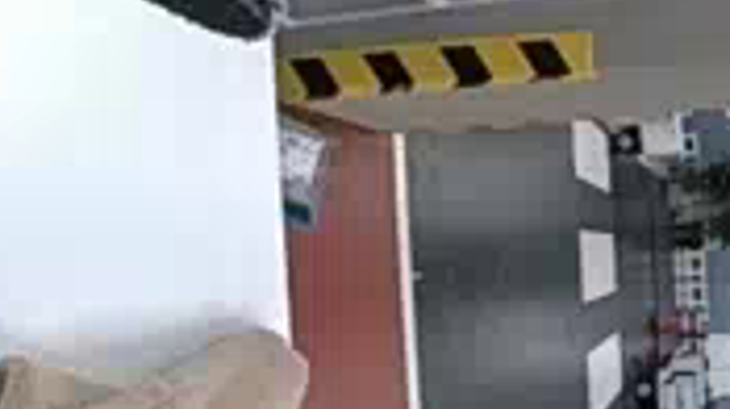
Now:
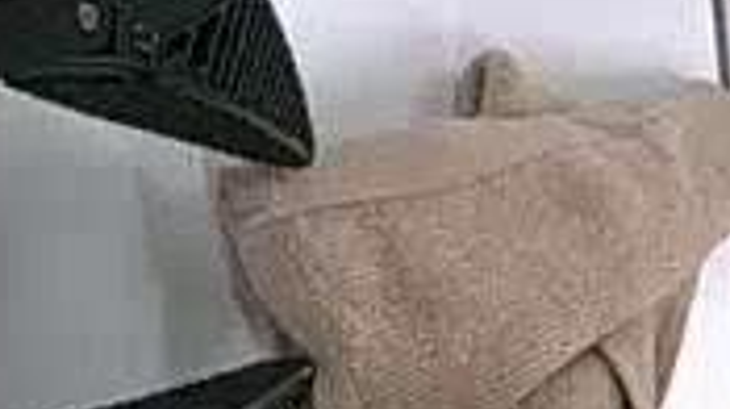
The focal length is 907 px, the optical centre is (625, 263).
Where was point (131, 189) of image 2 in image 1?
out of view
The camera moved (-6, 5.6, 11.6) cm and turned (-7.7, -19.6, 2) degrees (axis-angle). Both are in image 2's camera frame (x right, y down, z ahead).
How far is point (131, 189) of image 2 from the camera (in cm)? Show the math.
Match in image 1: out of view, so can't triangulate
Depth by eye ≈ 20.3 cm
